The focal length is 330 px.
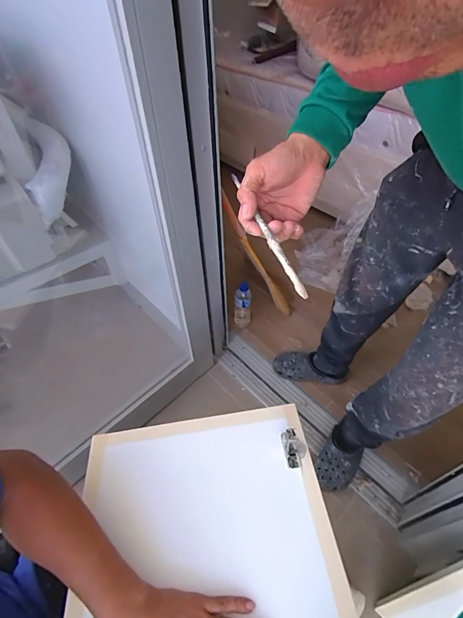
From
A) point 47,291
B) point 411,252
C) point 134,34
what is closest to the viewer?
point 134,34

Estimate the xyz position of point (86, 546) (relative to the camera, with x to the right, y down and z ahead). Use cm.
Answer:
(-18.4, 30.3, 42.7)

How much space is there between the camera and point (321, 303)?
146.1cm

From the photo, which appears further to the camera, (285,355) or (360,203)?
(360,203)

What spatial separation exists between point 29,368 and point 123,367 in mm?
321

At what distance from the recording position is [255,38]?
1.764m

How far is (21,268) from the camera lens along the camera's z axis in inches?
40.53

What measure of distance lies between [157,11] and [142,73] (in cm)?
8.2

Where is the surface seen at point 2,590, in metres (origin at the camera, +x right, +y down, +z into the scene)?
(-0.350, 0.430, 0.517)

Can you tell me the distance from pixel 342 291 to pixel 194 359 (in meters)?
0.524

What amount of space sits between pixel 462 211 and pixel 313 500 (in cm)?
50.9

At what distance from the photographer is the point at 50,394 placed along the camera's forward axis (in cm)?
114.1

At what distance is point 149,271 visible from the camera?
1.403 meters

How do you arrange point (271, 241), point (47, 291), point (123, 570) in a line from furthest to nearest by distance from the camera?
point (47, 291) → point (123, 570) → point (271, 241)

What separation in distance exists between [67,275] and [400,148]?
1365 mm

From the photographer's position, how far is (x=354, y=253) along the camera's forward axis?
2.493ft

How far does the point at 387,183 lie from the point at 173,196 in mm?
419

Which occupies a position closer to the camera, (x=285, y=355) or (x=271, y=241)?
(x=271, y=241)

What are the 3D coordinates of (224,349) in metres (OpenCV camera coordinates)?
(-0.025, 0.153, 1.228)

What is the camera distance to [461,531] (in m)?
0.617

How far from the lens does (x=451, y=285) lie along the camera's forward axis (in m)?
0.548

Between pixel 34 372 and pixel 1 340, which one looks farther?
pixel 1 340

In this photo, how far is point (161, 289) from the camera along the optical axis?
4.708 feet
